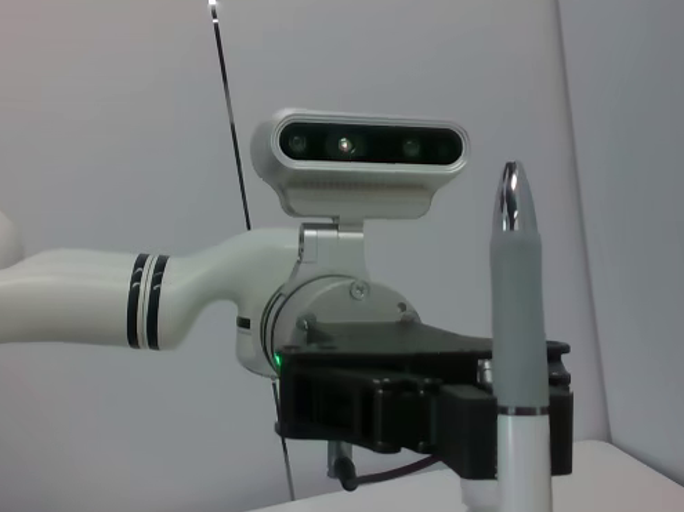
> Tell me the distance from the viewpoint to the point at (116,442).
I'd say 88.4 cm.
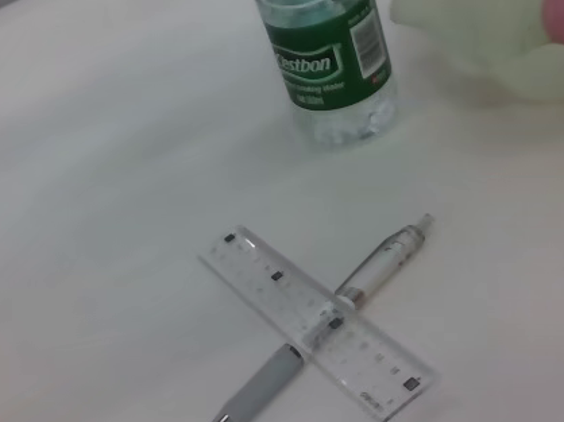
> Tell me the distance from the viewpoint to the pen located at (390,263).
I'd say 37.4 cm.
